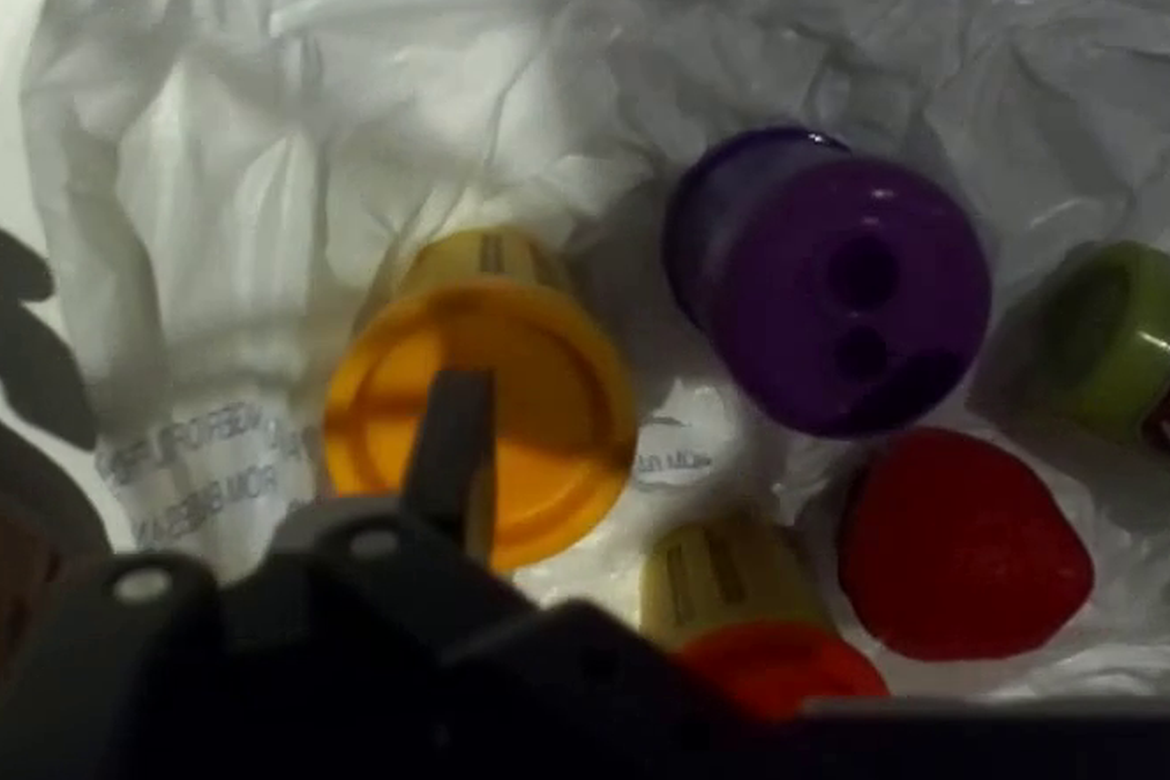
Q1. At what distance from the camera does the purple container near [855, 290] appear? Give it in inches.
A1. 7.8

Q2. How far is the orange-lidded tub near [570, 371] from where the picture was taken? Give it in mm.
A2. 210

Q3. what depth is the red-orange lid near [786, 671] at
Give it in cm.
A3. 23.0

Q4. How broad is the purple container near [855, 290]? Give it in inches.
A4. 1.7

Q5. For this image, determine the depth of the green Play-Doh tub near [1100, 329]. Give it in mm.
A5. 242

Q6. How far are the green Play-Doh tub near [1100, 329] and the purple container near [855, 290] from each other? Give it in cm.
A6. 7.1

